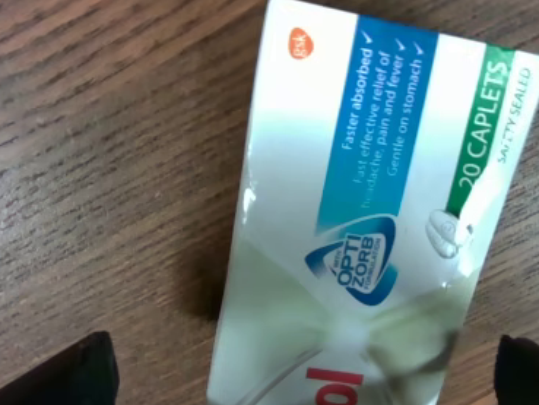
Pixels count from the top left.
In the tool frame, what's the up-or-down component of the offset to the white Panadol carton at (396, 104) from the tool axis? (Unit: meters) up 0.049
